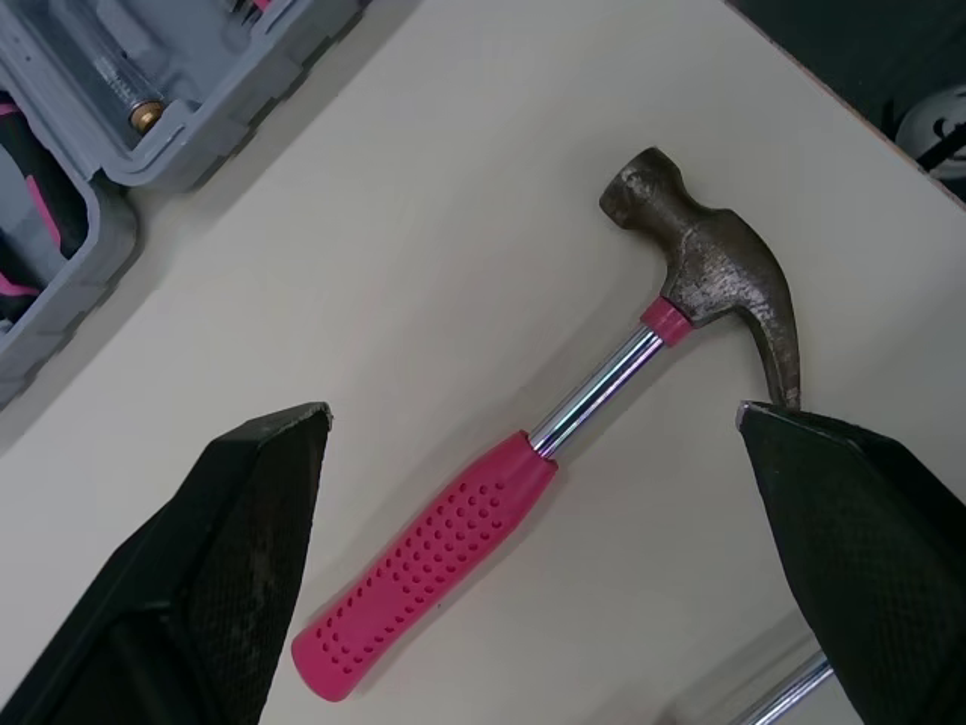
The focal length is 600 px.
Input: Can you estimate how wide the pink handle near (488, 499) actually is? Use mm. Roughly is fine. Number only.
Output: 21
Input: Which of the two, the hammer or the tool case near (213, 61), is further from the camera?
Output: tool case
